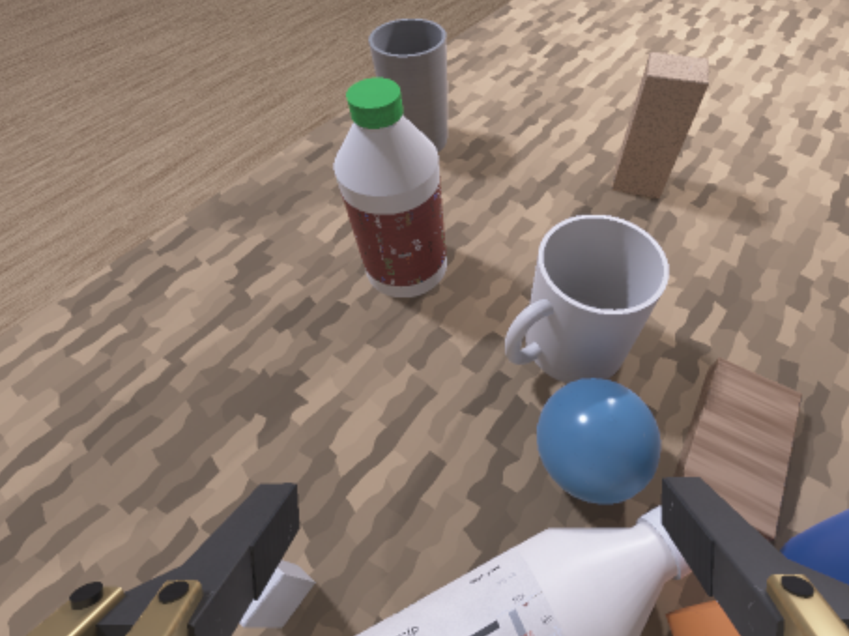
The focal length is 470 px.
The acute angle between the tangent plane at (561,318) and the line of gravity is 1 degree.
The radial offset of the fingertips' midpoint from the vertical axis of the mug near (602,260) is 16.0 centimeters.
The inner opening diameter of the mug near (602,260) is 6.7 centimeters.
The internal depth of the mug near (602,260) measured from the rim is 8.7 centimeters.
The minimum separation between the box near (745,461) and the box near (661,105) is 16.8 centimeters.
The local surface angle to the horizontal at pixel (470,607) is 36 degrees.
